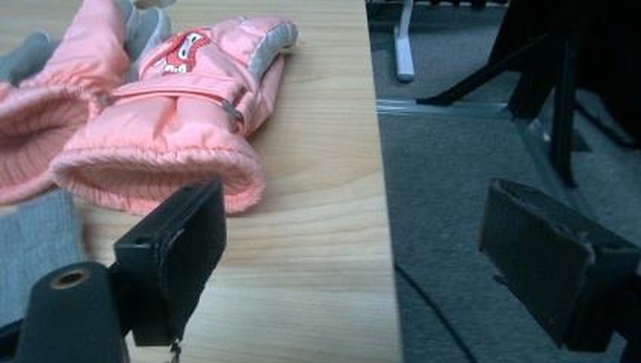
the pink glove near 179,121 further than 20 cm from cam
no

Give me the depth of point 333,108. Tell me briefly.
Point 333,108 lies at roughly 24.2 cm from the camera.

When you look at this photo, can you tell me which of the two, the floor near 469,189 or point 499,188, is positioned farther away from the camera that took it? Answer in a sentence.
Of the two, the floor near 469,189 and point 499,188, the farther is the floor near 469,189.

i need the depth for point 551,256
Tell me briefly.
The camera sees point 551,256 at a depth of 6.9 cm.

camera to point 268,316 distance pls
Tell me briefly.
The photo places point 268,316 at a depth of 14.0 cm.

